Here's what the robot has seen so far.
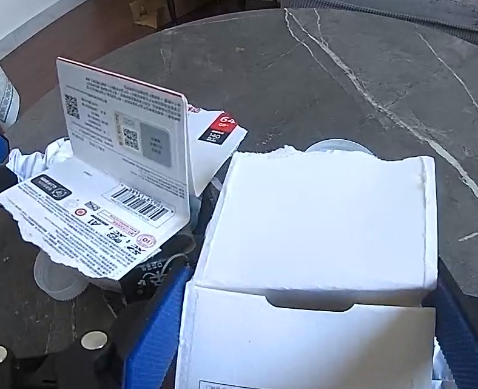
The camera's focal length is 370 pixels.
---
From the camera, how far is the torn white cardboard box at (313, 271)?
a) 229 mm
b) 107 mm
b
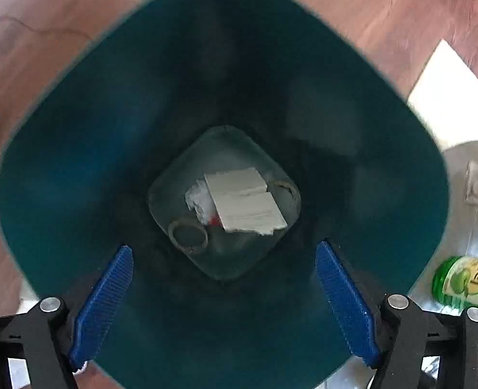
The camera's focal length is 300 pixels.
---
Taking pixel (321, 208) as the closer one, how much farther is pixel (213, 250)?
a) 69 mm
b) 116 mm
a
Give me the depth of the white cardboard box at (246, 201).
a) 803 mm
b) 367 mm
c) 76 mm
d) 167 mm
b
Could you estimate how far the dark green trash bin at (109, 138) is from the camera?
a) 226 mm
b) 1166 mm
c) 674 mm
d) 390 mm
a
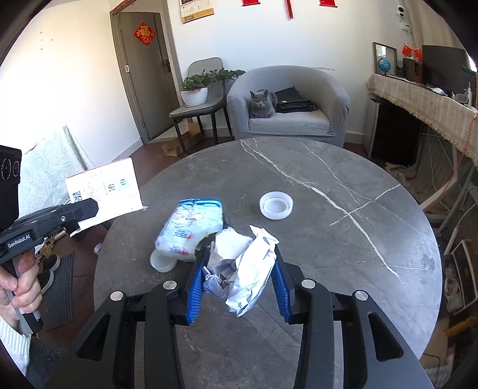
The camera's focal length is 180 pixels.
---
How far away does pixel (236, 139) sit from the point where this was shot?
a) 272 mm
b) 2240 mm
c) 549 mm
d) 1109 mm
d
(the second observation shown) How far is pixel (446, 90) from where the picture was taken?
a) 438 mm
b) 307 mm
a
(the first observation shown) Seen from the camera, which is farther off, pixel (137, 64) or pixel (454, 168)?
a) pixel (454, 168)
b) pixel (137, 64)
b
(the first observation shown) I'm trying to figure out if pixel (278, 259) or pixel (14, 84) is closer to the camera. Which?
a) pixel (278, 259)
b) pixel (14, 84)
a
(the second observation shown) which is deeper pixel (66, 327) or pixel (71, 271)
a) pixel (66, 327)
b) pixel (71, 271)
b
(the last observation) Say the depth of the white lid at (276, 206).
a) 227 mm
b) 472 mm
a
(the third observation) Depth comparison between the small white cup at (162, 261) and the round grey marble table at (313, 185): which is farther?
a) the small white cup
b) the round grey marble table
b
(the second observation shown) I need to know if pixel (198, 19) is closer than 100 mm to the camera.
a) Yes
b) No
b
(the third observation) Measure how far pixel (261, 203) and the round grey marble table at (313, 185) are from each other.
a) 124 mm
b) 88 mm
b
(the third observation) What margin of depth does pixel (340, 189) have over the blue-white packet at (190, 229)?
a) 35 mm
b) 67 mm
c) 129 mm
b
